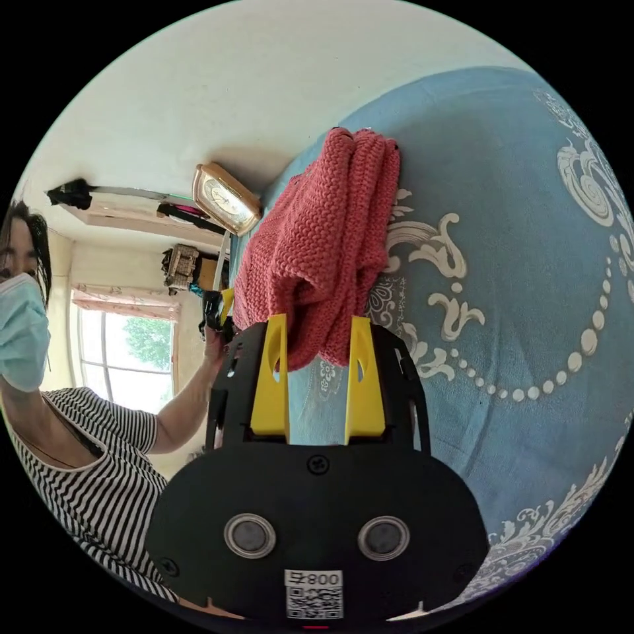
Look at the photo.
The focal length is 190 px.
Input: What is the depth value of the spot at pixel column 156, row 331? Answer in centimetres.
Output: Roughly 224 centimetres from the viewpoint.
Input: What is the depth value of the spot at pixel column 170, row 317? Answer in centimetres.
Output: Roughly 223 centimetres from the viewpoint.
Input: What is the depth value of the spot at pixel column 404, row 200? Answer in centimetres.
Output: Roughly 18 centimetres from the viewpoint.
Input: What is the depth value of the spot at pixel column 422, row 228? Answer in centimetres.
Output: Roughly 16 centimetres from the viewpoint.
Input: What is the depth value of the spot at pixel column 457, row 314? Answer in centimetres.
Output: Roughly 14 centimetres from the viewpoint.
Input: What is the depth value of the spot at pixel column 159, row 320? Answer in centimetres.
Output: Roughly 222 centimetres from the viewpoint.
